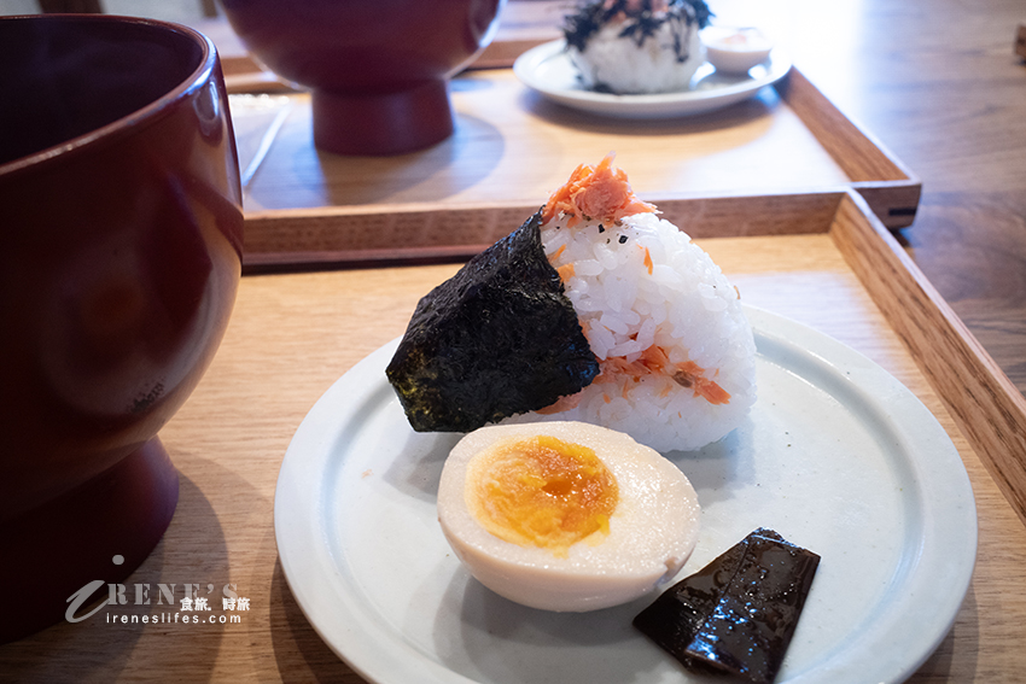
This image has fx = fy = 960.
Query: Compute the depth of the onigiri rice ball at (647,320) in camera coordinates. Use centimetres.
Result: Somewhere near 24.9 centimetres.
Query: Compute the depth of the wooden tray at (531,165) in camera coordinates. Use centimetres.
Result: Somewhere near 41.7 centimetres.
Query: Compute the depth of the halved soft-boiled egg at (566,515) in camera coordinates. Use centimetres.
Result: Somewhere near 20.9 centimetres.
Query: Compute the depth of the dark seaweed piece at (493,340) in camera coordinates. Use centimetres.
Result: Somewhere near 24.9 centimetres.
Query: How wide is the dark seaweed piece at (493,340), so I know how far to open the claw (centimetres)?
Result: I'd estimate 4.2 centimetres.
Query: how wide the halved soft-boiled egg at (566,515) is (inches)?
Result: About 1.6 inches across.
